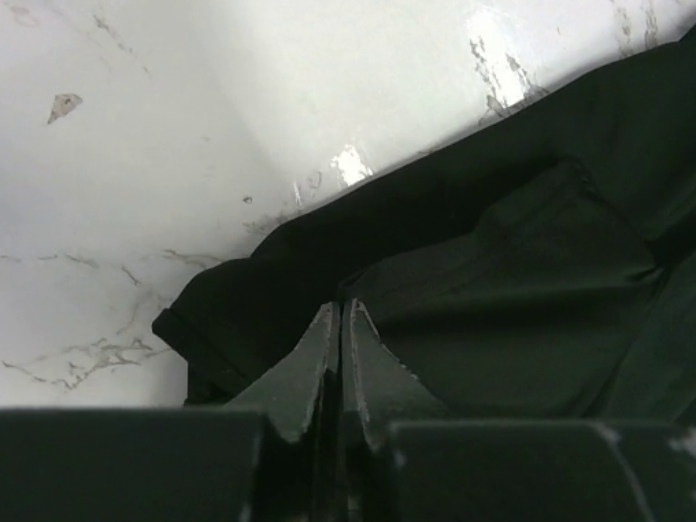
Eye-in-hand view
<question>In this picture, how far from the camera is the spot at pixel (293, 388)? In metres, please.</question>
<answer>roughly 0.090 m</answer>
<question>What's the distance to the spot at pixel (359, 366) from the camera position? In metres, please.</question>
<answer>roughly 0.100 m</answer>
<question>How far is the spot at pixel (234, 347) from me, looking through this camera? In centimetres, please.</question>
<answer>roughly 18.6 cm</answer>
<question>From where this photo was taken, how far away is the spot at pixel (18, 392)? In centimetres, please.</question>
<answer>roughly 17.0 cm</answer>
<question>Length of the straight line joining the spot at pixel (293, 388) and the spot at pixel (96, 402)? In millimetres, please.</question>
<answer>roughly 120 mm</answer>
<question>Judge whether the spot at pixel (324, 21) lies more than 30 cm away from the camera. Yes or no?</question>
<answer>no</answer>
